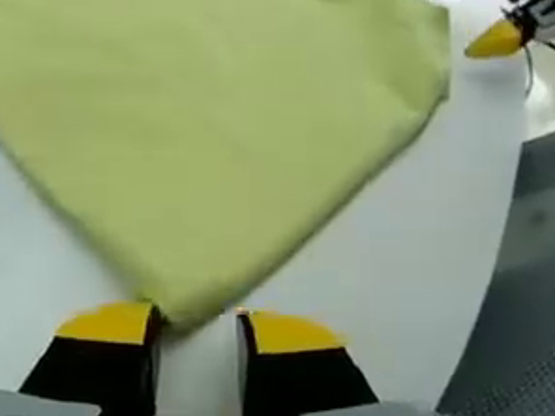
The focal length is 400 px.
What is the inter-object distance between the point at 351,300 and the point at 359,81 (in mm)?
127

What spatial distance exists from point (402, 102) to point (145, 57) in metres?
0.149

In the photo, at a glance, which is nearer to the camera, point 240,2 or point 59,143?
point 59,143

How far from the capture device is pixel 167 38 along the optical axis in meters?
0.182

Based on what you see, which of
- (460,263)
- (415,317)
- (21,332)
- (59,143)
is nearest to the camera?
(21,332)

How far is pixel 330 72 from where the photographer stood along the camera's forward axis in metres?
0.215

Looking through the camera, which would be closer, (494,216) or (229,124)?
(229,124)

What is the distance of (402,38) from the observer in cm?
26.6

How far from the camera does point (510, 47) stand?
0.259 metres

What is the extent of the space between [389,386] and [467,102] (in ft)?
0.672

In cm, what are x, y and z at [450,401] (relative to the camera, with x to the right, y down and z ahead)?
(8.1, 8.9, 15.3)

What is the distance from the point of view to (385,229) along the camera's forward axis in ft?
0.583

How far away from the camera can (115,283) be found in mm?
124

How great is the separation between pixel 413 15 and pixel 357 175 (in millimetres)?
194

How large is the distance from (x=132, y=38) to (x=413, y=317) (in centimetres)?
18.7

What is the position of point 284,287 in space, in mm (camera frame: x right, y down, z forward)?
(3, 30, 148)

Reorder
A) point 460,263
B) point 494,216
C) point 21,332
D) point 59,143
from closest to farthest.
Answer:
point 21,332
point 59,143
point 460,263
point 494,216

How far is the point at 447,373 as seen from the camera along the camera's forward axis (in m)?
0.160

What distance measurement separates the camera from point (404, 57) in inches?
10.01

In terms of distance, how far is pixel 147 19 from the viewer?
0.602 feet

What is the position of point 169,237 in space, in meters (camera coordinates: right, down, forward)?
(-0.038, 0.011, 0.138)

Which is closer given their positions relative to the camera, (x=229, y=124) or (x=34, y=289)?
(x=34, y=289)

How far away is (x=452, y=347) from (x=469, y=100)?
180mm
